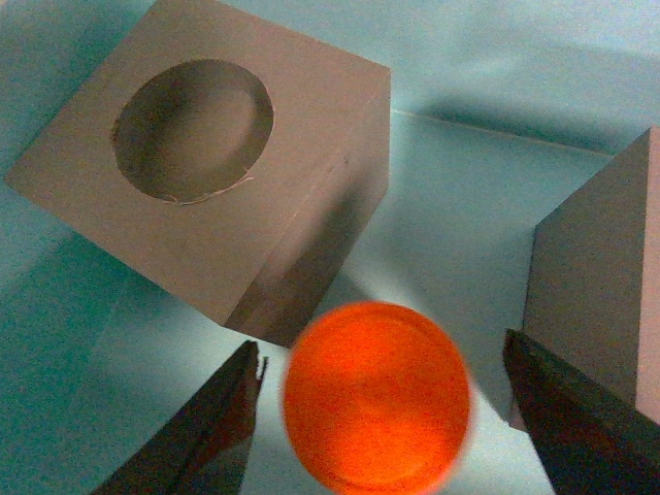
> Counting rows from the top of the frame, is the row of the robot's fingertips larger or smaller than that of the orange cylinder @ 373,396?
smaller
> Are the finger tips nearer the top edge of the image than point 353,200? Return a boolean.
false
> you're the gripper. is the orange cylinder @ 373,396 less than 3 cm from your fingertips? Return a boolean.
true
